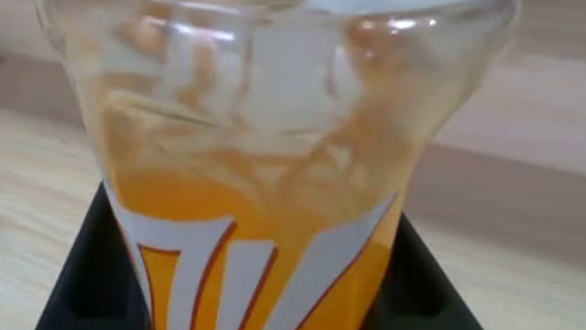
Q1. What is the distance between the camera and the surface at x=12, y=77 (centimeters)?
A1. 55.7 centimeters

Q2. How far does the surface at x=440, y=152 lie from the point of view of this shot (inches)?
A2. 19.1 inches

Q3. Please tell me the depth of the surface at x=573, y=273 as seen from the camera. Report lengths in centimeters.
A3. 35.9 centimeters

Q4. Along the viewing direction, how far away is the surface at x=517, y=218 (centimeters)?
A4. 40.3 centimeters

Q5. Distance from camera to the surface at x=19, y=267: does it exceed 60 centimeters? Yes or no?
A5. no

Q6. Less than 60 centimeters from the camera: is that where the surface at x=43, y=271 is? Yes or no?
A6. yes

